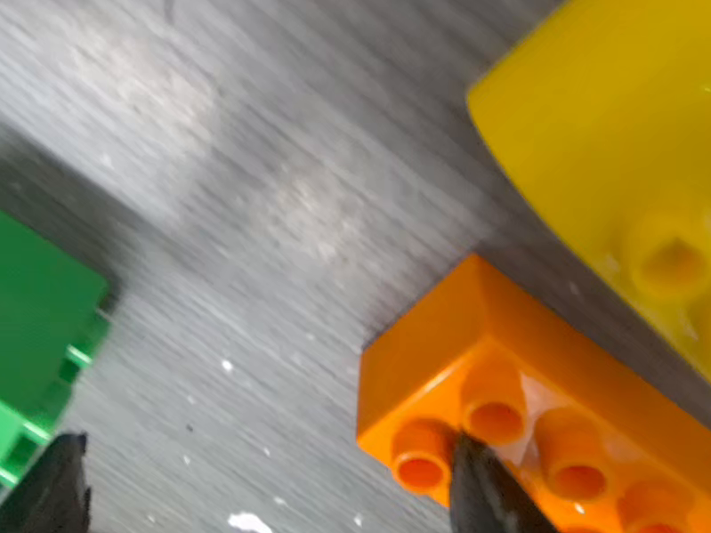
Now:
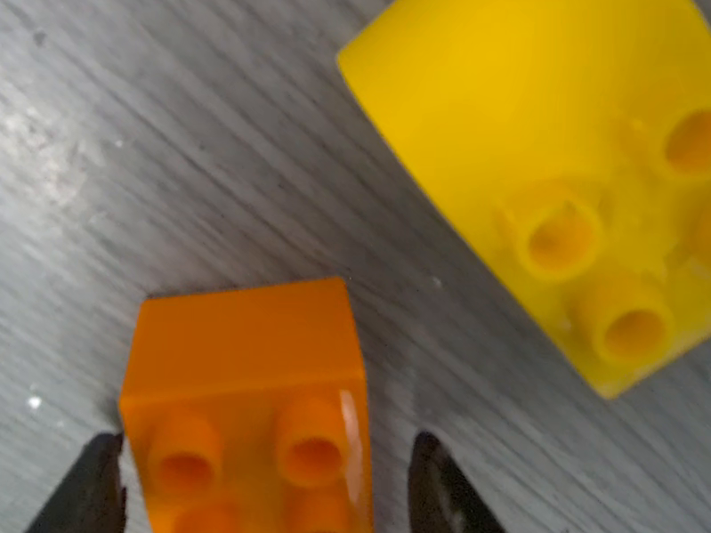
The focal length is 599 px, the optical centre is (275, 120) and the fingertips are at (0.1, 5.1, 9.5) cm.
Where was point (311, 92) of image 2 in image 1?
[443, 125]
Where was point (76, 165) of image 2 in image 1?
[253, 186]
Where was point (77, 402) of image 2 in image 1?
[259, 368]
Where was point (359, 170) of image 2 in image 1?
[490, 188]
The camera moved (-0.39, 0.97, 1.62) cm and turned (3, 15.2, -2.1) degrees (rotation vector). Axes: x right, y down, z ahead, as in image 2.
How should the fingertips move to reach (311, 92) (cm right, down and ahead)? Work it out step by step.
Match in image 1: (443, 125)
Lens distortion: small
Corrected for the turn = (443, 125) rotated by (-3, -15.2, 2.1) degrees = (279, 159)
Parallax in y = 159 - 92 = 67 px
Pixels from centre = 159 - 120 = 39 px
Depth = (focal length × move down - pixels from centre × move ahead) / parallax = (599 × 0.97 - 39 × 1.62) / 67 = (581.03 - 63.18) / 67 = 517.85 / 67 = 7.7 cm
Right of the camera = (x - centre x) × depth / focal length = (311 - 275) × 7.7 / 599 = 0.5 cm
Down from the camera = (y - centre y) × depth / focal length = (92 - 120) × 7.7 / 599 = -0.4 cm
From the fingertips = (right, down, depth) - fingertips = (0.5, -0.4, 7.7) - (0.1, 5.1, 9.5) = (0.4, -5.5, -1.8) cm
Would the fingertips close on that exact spot? no
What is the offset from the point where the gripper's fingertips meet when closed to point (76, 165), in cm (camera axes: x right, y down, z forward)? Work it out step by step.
Match in image 1: (253, 186)
Lens distortion: small
Corrected for the turn = (253, 186) rotated by (-3, -15.2, 2.1) degrees = (84, 218)
Parallax in y = 218 - 165 = 53 px
Pixels from centre = 218 - 120 = 98 px
Depth = (focal length × move down - pixels from centre × move ahead) / parallax = (599 × 0.97 - 98 × 1.62) / 53 = (581.03 - 158.76) / 53 = 422.27 / 53 = 8.0 cm
Right of the camera = (x - centre x) × depth / focal length = (76 - 275) × 8.0 / 599 = -2.7 cm
Down from the camera = (y - centre y) × depth / focal length = (165 - 120) × 8.0 / 599 = 0.6 cm
From the fingertips = (right, down, depth) - fingertips = (-2.7, 0.6, 8.0) - (0.1, 5.1, 9.5) = (-2.8, -4.5, -1.5) cm
Would the fingertips close on that exact spot? no
